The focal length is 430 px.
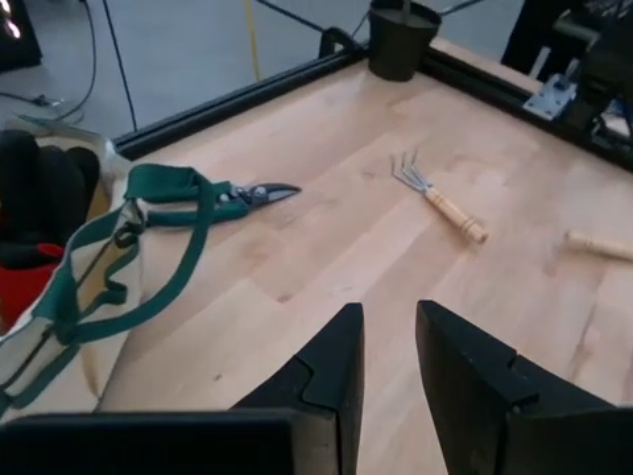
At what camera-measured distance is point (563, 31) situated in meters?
0.89

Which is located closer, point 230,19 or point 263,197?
point 263,197

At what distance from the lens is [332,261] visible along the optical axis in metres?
0.43

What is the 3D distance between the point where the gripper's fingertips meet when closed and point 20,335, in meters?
0.18

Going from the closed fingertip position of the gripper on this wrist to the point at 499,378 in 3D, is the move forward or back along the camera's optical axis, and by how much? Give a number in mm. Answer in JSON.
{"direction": "back", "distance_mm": 45}

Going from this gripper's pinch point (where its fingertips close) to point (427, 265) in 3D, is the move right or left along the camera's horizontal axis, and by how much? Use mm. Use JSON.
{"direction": "right", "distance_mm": 100}

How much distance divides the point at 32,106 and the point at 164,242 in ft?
6.72

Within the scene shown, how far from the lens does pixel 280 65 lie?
104.15 inches

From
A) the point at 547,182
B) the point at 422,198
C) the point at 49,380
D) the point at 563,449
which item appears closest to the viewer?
the point at 563,449

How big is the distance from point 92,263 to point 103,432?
0.786ft

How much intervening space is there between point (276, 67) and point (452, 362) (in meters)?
2.75

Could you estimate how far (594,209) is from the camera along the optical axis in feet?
1.78

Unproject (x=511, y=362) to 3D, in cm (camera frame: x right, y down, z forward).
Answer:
(3.3, 2.1, 6.9)

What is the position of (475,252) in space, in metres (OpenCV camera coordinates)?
(0.177, 0.017, 0.463)

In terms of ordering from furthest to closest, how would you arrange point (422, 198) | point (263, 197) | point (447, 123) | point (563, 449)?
point (447, 123)
point (422, 198)
point (263, 197)
point (563, 449)

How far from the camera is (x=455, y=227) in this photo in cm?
48.7

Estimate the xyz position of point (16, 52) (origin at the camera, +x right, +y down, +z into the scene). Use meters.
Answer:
(-1.466, -0.908, 2.192)

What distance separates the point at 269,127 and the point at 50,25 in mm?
2695

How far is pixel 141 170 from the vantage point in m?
0.28

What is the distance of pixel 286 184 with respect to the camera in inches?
19.69

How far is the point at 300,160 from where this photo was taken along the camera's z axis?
540mm

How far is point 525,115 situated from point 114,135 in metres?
1.79

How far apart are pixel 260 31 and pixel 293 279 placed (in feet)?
9.68

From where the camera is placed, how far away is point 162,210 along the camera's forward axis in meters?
0.45

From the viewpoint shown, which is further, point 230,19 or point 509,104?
point 230,19

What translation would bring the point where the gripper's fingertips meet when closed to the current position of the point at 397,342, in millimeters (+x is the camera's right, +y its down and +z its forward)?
(54, 73, 265)

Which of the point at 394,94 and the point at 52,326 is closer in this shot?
the point at 52,326
